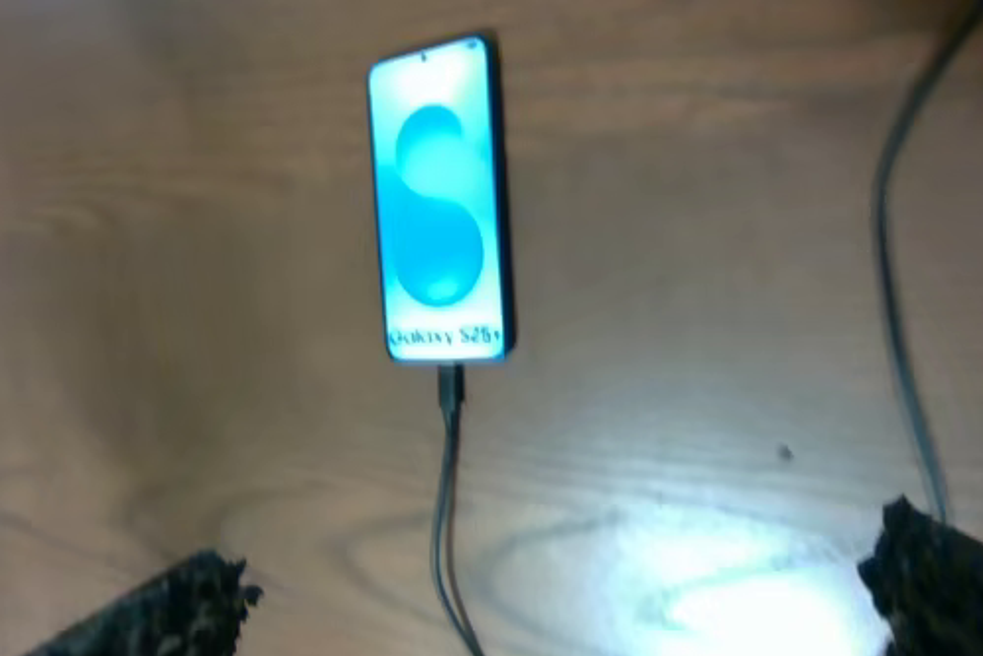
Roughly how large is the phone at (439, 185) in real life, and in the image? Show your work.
Actual size ≈ 15.8 cm
Endpoints: (431, 46), (450, 361)
Apparent size = √((450 - 431)² + (361 - 46)²) = 316 px
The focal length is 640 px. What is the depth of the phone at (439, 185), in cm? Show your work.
Distance = focal length · actual size / apparent size = 640 · 15.8 / 316 = 32.0 cm
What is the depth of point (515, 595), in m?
0.338
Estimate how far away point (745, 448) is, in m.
0.282
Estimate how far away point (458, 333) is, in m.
0.329
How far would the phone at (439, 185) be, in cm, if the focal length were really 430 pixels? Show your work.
Distance = focal length · actual size / apparent size = 430 · 15.8 / 316 = 21.5 cm
